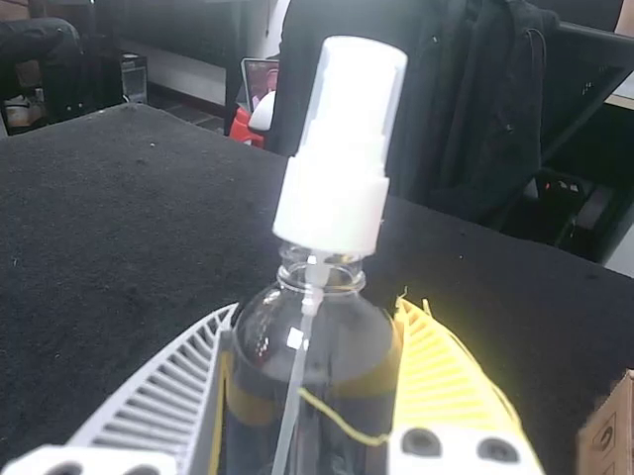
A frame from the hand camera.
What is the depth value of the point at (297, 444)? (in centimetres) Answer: Approximately 9.9 cm.
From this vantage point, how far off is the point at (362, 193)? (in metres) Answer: It's 0.099 m away.
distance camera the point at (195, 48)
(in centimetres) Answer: I'd say 221.0 cm.
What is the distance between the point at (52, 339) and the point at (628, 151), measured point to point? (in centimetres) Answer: About 147.9 cm, straight-line.
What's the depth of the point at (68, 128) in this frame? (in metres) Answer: The point at (68, 128) sits about 0.528 m away.
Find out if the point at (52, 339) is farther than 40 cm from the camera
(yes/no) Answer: no
